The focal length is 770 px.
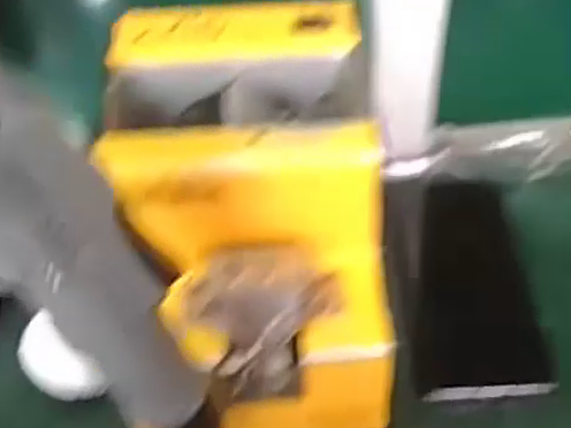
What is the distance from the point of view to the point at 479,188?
0.509 meters

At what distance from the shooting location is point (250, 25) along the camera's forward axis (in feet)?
1.303

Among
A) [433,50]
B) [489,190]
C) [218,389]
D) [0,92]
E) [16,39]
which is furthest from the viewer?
[16,39]

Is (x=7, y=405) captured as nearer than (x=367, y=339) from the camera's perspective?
No

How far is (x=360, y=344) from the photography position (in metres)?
0.355

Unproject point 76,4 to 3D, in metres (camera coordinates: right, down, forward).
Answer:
(-0.235, -0.238, 0.893)

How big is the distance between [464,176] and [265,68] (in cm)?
19.1

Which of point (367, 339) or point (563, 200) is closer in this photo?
point (367, 339)

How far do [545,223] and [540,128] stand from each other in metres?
0.085

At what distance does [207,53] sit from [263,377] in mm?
161

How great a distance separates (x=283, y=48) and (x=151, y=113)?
0.244 feet

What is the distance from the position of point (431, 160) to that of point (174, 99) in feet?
0.671

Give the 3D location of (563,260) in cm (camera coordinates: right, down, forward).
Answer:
(17.3, 2.9, 46.8)

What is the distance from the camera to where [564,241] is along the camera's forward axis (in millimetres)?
477

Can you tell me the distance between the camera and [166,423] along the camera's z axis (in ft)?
1.004

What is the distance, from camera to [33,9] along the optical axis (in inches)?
33.62

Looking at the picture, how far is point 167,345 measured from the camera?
0.293m

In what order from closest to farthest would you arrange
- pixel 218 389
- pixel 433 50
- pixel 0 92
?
pixel 0 92, pixel 218 389, pixel 433 50

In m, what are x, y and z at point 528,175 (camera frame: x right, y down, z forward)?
(0.164, -0.026, 0.510)

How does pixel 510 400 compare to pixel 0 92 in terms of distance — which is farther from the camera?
pixel 510 400

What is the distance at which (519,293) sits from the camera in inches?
18.05

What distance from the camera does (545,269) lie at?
465mm

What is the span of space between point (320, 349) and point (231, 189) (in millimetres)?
82
